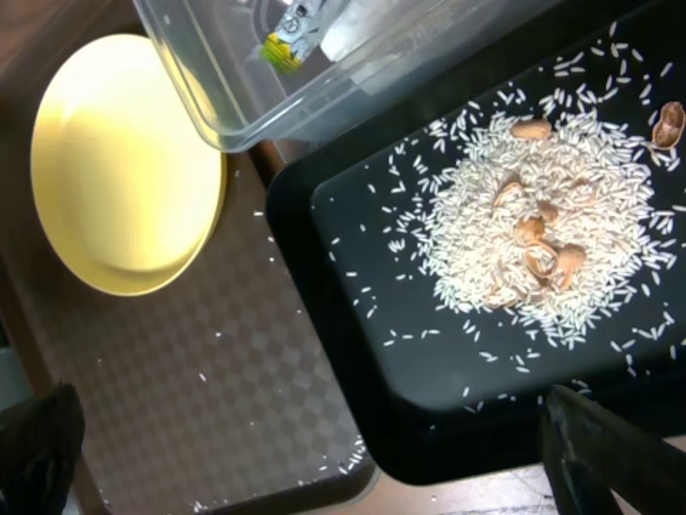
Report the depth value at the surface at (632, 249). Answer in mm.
Depth: 235 millimeters.
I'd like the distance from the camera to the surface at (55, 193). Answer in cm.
Maybe 35.3 centimeters.
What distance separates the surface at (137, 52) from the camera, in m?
The surface at (137, 52) sits about 0.314 meters away.
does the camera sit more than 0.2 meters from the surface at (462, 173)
Yes
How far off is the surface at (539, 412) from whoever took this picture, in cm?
Around 25.8 centimeters.
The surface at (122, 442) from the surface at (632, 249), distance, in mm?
About 389 millimeters apart.
